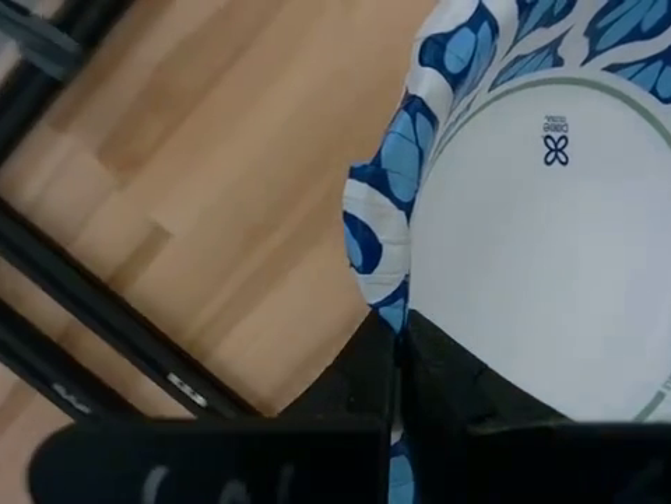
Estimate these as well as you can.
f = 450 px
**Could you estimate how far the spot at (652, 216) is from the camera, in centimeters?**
Seen from the camera, the spot at (652, 216) lies at a depth of 15.1 centimeters.

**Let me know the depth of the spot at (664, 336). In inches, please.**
From where the picture was taken, the spot at (664, 336) is about 6.0 inches away.

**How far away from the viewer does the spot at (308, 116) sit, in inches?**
Along the camera's viewing axis, the spot at (308, 116) is 10.9 inches out.

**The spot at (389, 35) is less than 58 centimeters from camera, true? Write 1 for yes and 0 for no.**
1

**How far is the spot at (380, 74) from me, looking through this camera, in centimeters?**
In camera coordinates, the spot at (380, 74) has a depth of 27.2 centimeters.

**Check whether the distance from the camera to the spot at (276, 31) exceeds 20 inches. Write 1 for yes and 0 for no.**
0

